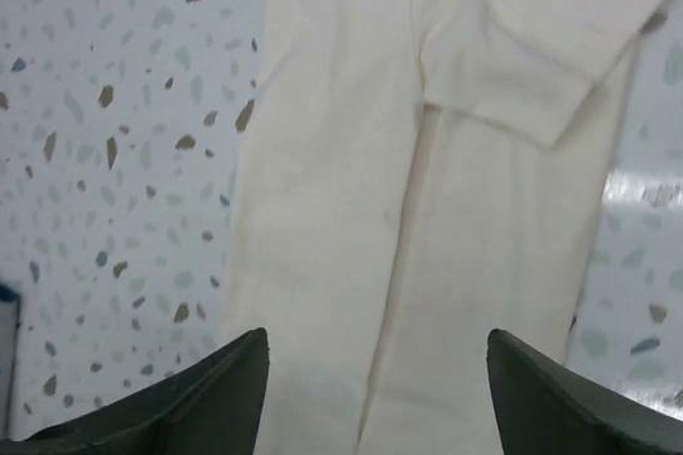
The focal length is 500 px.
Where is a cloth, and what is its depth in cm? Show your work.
Pixel: (403, 229)
Edge pixels: (233, 236), (578, 287)
Span in the image = sqrt((578 - 233)^2 + (287 - 236)^2) = 349 px
Actual span ≈ 24.2 cm
Distance = focal length * actual span / span in the image = 500 * 24.2 / 349 = 34.7 cm
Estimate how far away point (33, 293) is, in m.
0.46
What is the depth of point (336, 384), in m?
0.35
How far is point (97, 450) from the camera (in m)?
0.06
